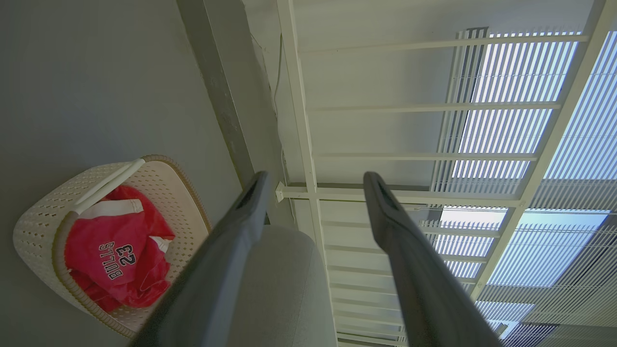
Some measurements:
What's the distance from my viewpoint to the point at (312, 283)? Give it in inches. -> I'd say 26.0 in.
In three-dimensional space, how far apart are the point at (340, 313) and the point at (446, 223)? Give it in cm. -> Just about 103.0 cm.
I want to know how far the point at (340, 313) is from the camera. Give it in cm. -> Around 165.0 cm.
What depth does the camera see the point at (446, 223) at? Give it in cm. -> Its depth is about 112.1 cm.
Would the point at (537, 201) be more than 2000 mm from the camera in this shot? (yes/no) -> no
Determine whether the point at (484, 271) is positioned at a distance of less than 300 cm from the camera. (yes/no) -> yes
